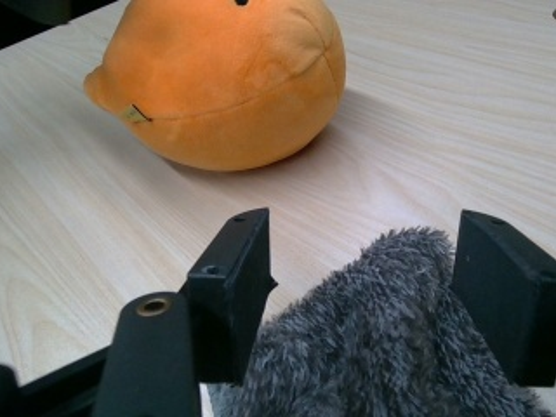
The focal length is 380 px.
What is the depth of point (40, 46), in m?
0.461
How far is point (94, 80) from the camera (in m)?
0.218
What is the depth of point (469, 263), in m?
0.094
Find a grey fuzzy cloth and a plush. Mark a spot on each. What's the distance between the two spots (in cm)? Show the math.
Grey fuzzy cloth: pixel (330, 357), depth ≈ 13.2 cm
Plush: pixel (218, 77), depth ≈ 18.3 cm
Difference across the image ≈ 12.8 cm
Depth difference = 18.3 − 13.2 = 5.1 cm
Straight-line distance = √(difference across the image² + depth difference²) = √(12.8² + 5.1²) = 13.8 cm
